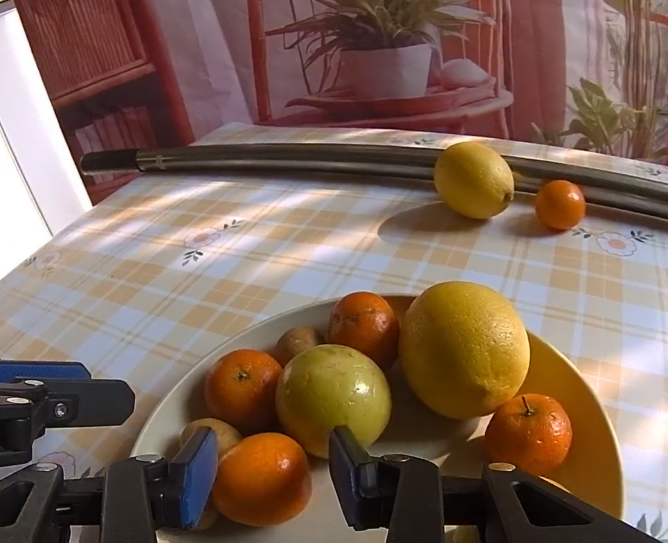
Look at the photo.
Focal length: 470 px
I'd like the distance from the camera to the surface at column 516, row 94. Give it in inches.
29.8 in.
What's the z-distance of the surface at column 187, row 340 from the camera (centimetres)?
28.3 cm.
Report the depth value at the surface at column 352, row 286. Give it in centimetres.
30.6 cm.
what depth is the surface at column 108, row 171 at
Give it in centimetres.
58.9 cm.
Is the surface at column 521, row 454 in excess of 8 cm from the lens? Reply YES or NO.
YES.
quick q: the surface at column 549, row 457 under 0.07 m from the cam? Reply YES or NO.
NO.
